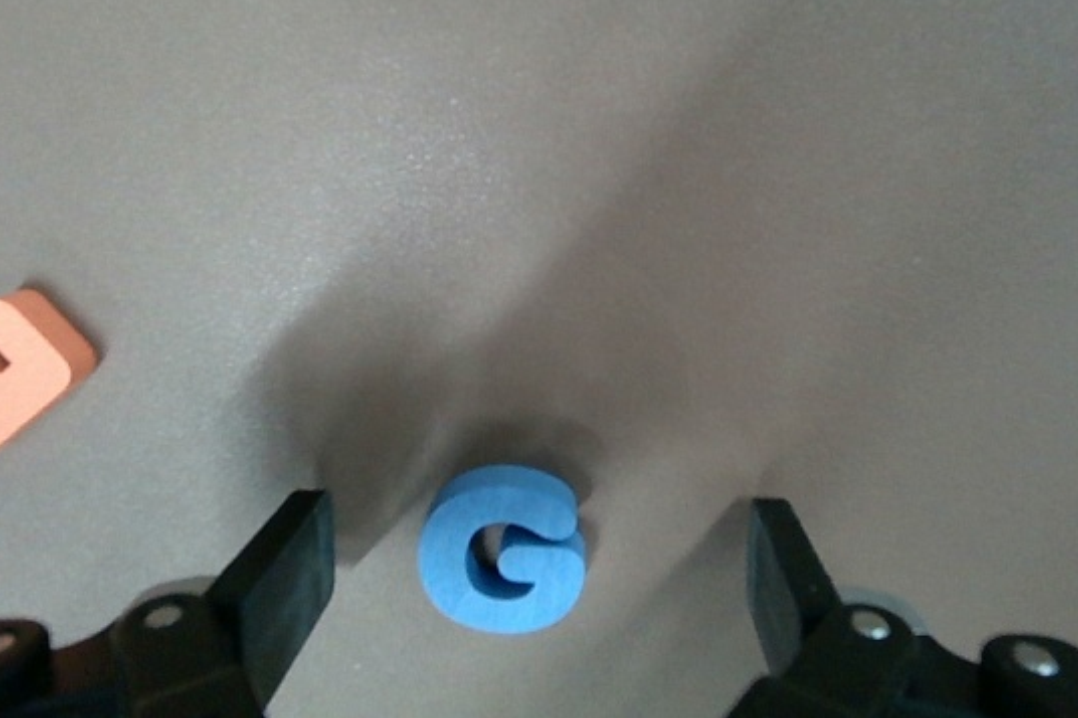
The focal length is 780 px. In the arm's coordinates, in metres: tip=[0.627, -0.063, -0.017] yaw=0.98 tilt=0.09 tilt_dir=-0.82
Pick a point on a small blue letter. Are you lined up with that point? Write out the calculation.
Small blue letter: at (535, 588)
Where the gripper would land: (540, 540)
Gap right in the picture ≈ 0.001 m
Gap up in the picture ≈ 0.001 m
Picture right, in the arm's axes = (cos(yaw), sin(yaw)) = (cos(0.98), sin(0.98)) = (0.557, 0.830)
Picture up, in the arm's axes = (-sin(yaw), cos(yaw)) = (-0.830, 0.557)
Move = gap right × picture right + gap up × picture up = 0.001 × (0.557, 0.830) + 0.001 × (-0.830, 0.557) = (0.000, 0.001) m
New position = tip + move = (0.627, -0.063) + (0.000, 0.001) = (0.627, -0.062) m
Length of the move = √(0.000² + 0.001²) = 0.001 m
Lined up (within 0.02 m)? 0.001 < 0.02, so yes
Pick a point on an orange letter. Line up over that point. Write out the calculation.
Orange letter: at (5, 373)
Where the gripper would land: (540, 540)
Gap right in the picture ≈ -0.093 m
Gap up in the picture ≈ 0.045 m
Picture right, in the arm's axes = (cos(yaw), sin(yaw)) = (cos(0.98), sin(0.98)) = (0.557, 0.830)
Picture up, in the arm's axes = (-sin(yaw), cos(yaw)) = (-0.830, 0.557)
Move = gap right × picture right + gap up × picture up = -0.093 × (0.557, 0.830) + 0.045 × (-0.830, 0.557) = (-0.089, -0.052) m
New position = tip + move = (0.627, -0.063) + (-0.089, -0.052) = (0.538, -0.115) m
Length of the move = √((-0.089)² + (-0.052)²) = 0.103 m
Lined up already (within 0.02 m)? 0.103 ≥ 0.02, so no
